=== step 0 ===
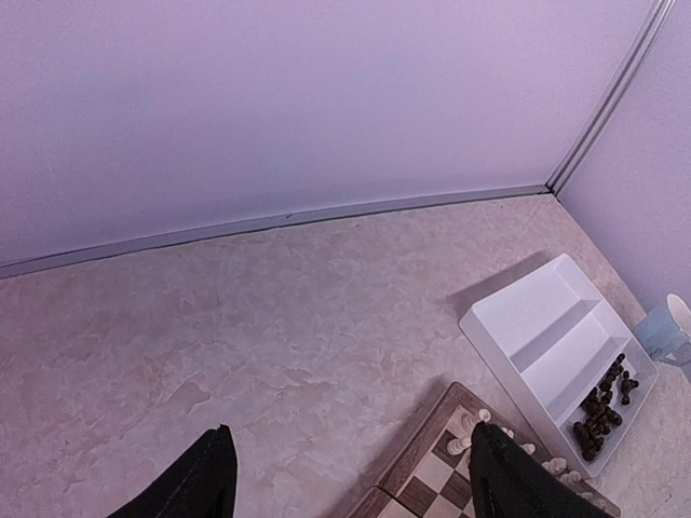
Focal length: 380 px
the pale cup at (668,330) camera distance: 43 cm
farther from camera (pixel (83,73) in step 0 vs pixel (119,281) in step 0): pixel (119,281) in step 0
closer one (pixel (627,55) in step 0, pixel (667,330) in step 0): pixel (667,330) in step 0
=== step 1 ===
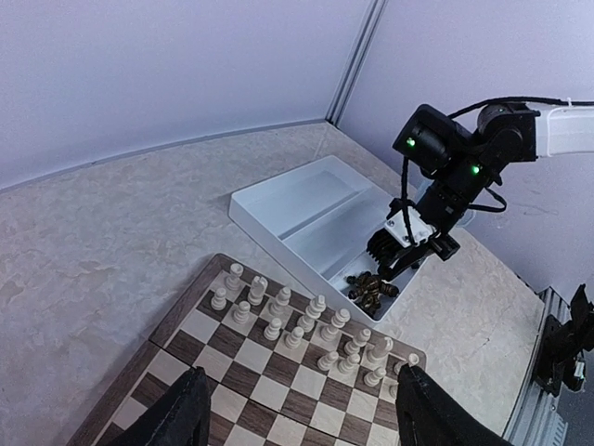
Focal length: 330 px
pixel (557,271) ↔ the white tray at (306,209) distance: 61 cm
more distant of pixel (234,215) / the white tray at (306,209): the white tray at (306,209)
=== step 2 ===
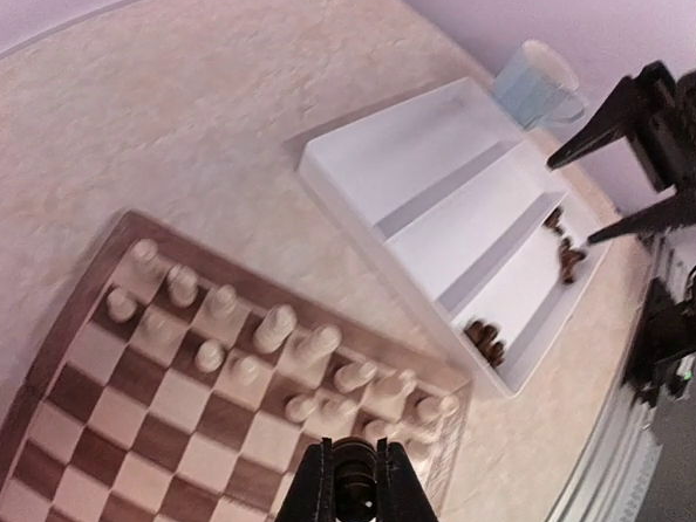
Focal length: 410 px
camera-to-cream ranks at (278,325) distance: 23 cm
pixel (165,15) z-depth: 39 cm
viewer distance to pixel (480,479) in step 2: 29 cm
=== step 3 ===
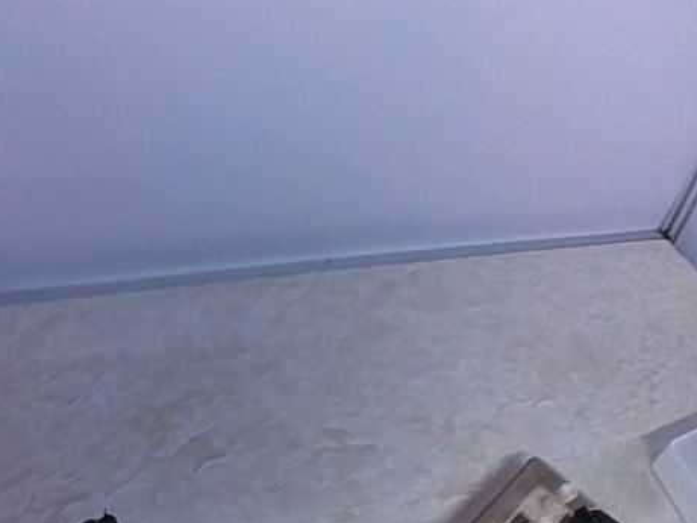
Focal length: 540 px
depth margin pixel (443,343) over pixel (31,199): 8 cm
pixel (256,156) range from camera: 51 cm
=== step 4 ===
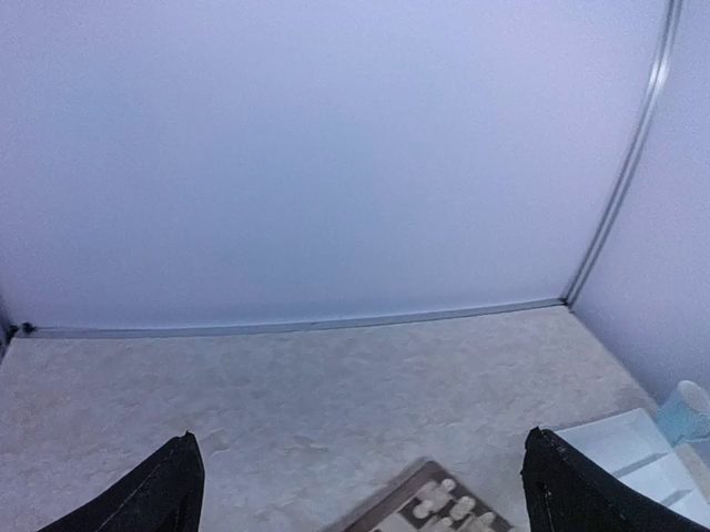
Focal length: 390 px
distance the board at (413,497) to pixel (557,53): 68 cm
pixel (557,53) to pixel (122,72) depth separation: 16 cm
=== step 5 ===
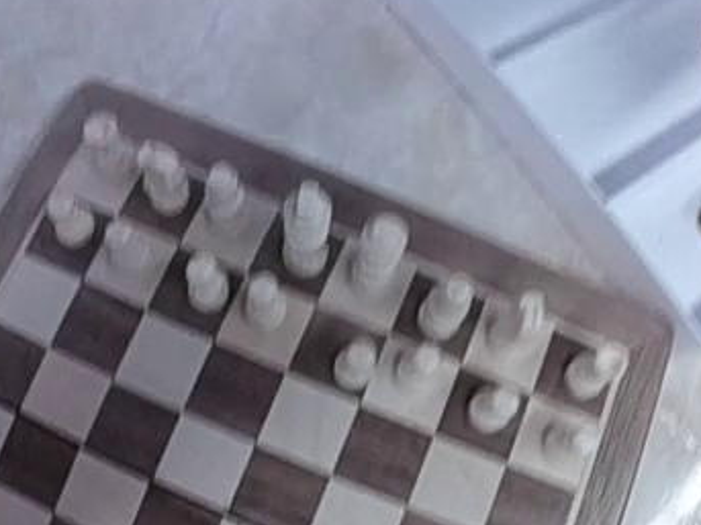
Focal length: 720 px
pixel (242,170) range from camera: 30 cm
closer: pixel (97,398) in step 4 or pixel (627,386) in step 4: pixel (97,398) in step 4
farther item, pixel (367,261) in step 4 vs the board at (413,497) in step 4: pixel (367,261) in step 4
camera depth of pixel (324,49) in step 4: 43 cm
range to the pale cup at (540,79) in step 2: 39 cm
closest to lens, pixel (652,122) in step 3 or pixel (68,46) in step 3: pixel (68,46) in step 3
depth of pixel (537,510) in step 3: 36 cm
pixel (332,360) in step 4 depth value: 57 cm
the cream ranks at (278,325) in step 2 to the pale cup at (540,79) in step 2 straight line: 38 cm
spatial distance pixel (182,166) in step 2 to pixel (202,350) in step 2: 16 cm
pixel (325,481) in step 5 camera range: 26 cm
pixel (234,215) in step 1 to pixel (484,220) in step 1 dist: 59 cm
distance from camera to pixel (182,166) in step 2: 32 cm
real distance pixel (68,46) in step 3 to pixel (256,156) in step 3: 21 cm
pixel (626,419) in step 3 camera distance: 48 cm
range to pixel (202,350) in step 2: 24 cm
